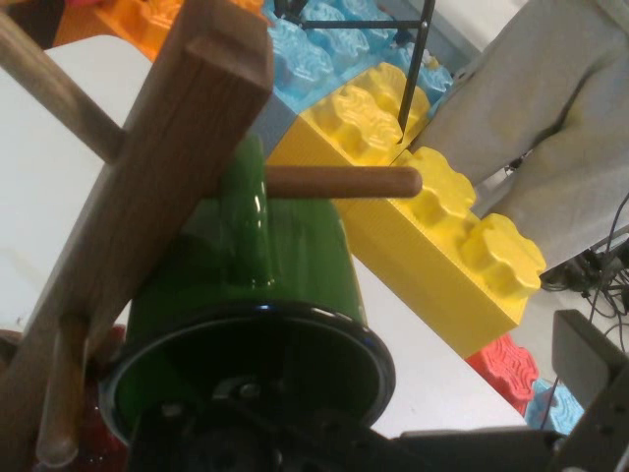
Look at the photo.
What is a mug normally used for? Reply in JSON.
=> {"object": "mug", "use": "holding drinks"}
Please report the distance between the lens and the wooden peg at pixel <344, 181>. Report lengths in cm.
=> 16.7cm
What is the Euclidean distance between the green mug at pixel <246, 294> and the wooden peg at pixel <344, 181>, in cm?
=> 4.2cm
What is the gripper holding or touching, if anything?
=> Apparently the green mug's rim
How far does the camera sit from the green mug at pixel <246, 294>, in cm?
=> 16.0cm
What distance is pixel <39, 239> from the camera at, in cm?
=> 42.9cm
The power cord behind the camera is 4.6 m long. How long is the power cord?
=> 4.6 m
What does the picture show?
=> A green mug with a dark rim hangs by its handle on a wooden peg rack, with large colorful toy-like bricks and a person's light trousers behind it.
